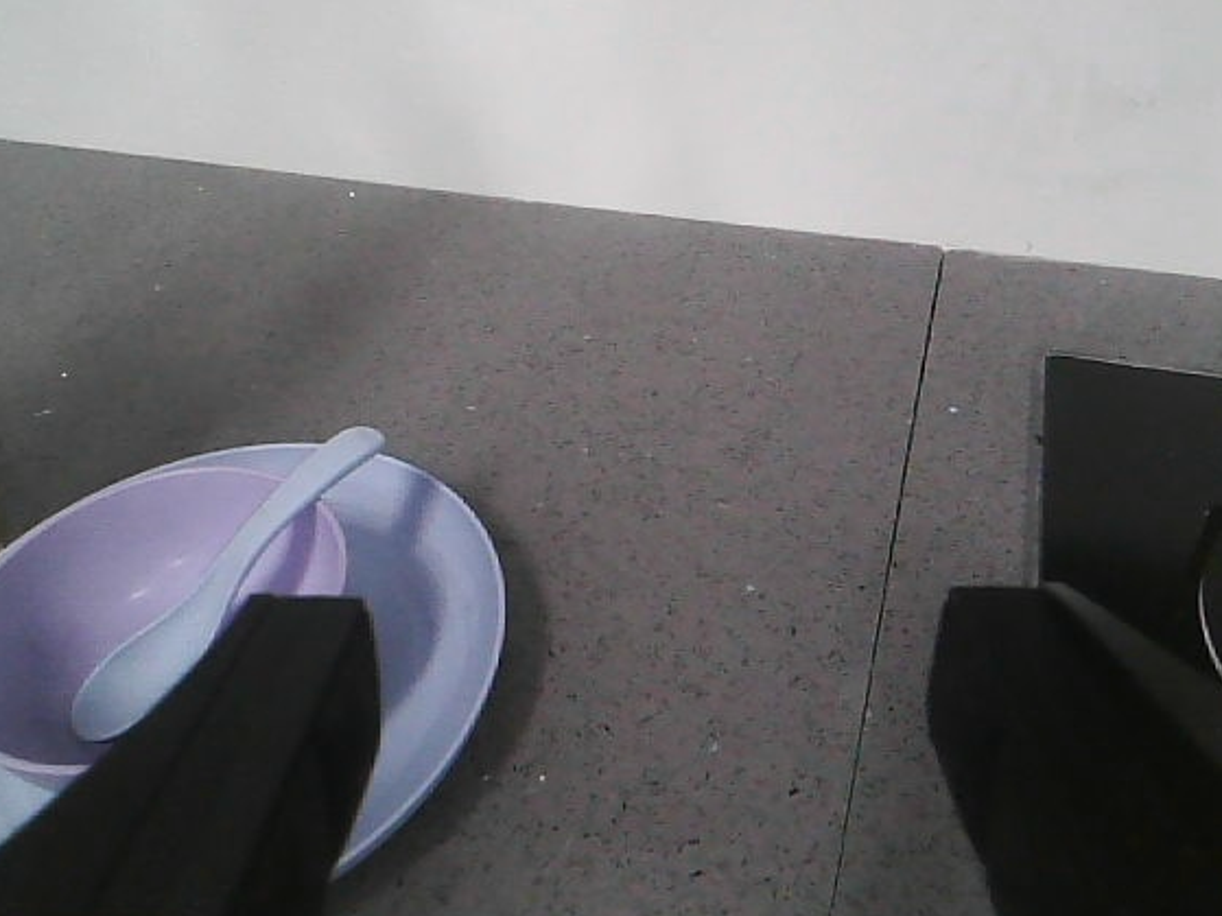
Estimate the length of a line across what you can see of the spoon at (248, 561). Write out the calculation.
Physical size ≈ 15.5 cm
Edges: (76, 734), (377, 433)
Apparent size = √((377 − 76)² + (734 − 433)²) = 426 px
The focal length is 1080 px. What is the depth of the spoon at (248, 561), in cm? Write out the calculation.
Depth = focal length × physical size ÷ apparent size = 1080 × 15.5 ÷ 426 = 39.3 cm
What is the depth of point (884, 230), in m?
0.67
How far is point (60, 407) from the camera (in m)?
0.57
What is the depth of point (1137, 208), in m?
0.61
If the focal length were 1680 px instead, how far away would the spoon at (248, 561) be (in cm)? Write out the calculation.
Depth = focal length × physical size ÷ apparent size = 1680 × 15.5 ÷ 426 = 61.1 cm
